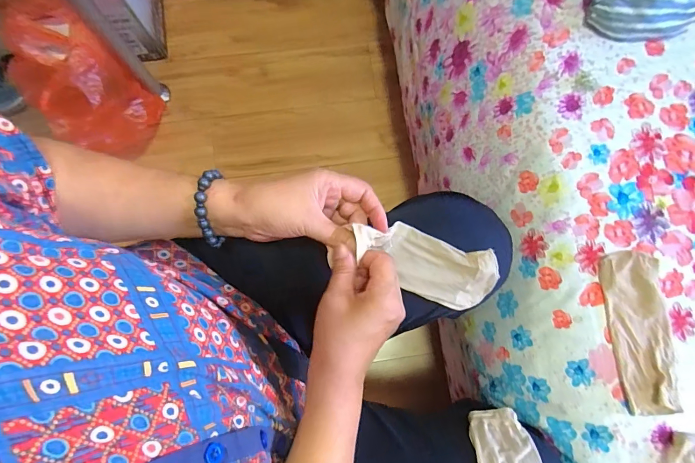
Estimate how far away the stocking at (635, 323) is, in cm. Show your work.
Opposite edges: (624, 250), (657, 416)
Actual size ≈ 18.7 cm
Apparent size = √((657 − 624)² + (416 − 250)²) = 169 px
Focal length ≈ 370 px
Distance from the camera = focal length × actual size / apparent size = 370 × 18.7 / 169 = 40.9 cm
